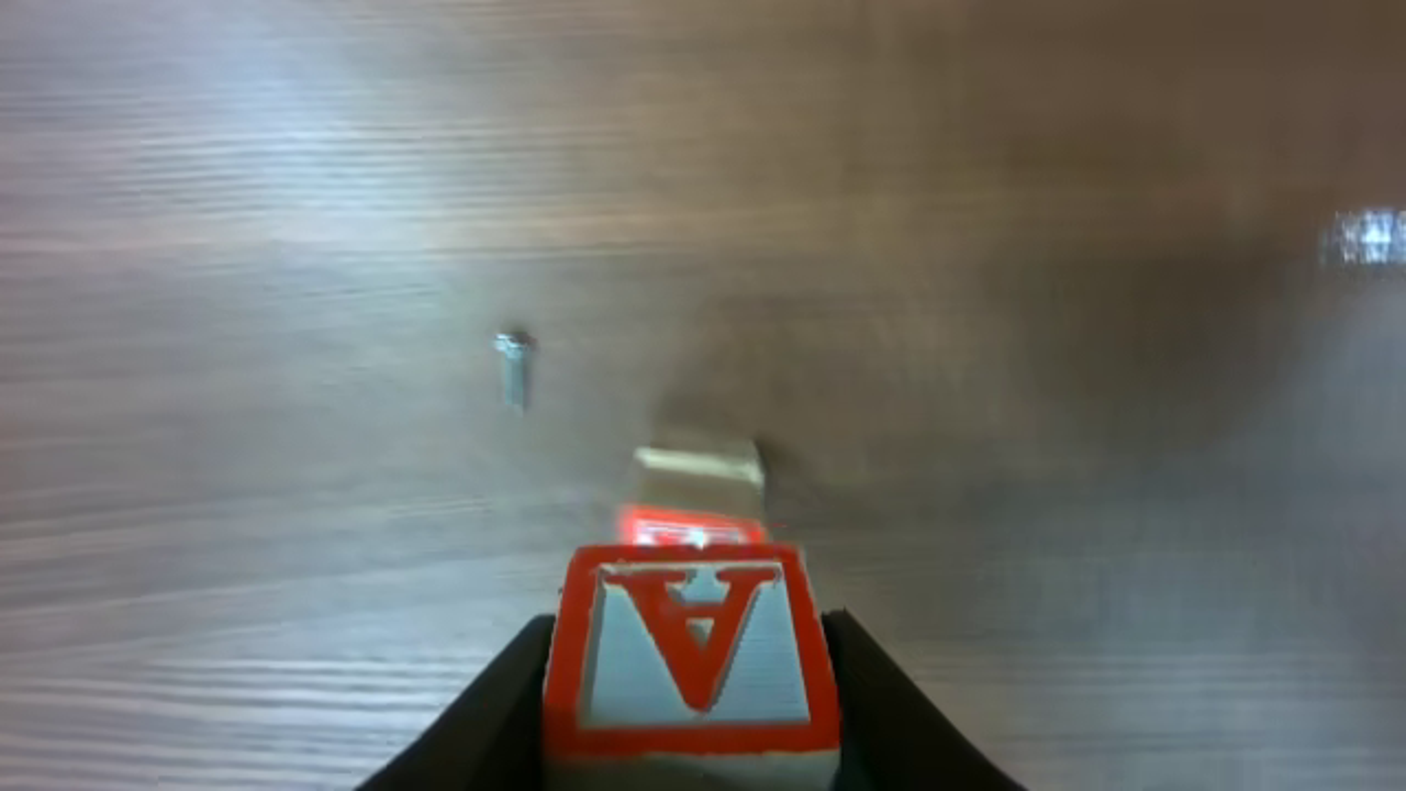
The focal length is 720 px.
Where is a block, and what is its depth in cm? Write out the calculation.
Position in the image: (690, 702)
Edge pixels: (548, 667), (829, 667)
Size in pixels = 829 − 548 = 281 px
Real size ≈ 3.0 cm
Depth = focal length × real size / size in pixels = 720 × 3.0 / 281 = 7.7 cm
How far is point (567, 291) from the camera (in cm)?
20.2
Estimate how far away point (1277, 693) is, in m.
0.227
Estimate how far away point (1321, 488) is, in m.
0.214
